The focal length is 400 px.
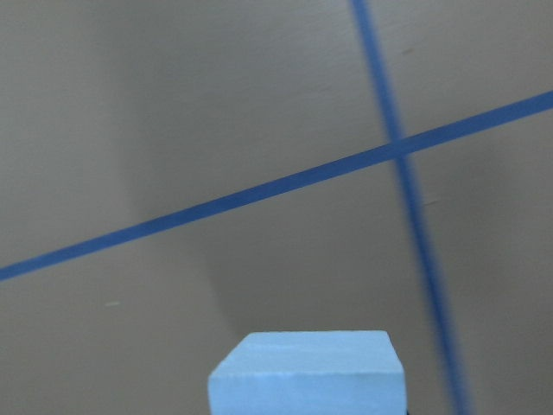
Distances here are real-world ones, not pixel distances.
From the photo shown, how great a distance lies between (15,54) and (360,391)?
0.352 meters

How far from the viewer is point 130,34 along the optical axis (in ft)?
0.965

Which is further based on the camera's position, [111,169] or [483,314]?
[111,169]

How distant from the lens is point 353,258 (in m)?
0.256

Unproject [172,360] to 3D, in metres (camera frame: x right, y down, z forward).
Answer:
(-0.073, 0.109, 0.280)

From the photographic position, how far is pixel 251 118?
273 millimetres

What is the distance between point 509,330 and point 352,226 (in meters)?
0.110

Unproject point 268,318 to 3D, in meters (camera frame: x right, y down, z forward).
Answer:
(-0.006, 0.075, 0.267)

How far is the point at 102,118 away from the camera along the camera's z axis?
29.7cm

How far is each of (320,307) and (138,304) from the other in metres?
0.131

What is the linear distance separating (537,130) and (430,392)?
171 mm

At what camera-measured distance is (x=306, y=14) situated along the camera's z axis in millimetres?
268

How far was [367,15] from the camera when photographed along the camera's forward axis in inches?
10.22

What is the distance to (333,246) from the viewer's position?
25.9 cm

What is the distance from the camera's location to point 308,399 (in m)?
0.116

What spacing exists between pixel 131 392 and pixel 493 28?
1.121ft

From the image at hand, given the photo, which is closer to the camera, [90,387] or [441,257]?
[441,257]

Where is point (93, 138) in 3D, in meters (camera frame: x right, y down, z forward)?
(-0.137, -0.050, 0.298)

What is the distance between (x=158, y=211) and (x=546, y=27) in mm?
274

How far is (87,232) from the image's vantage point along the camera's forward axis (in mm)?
297
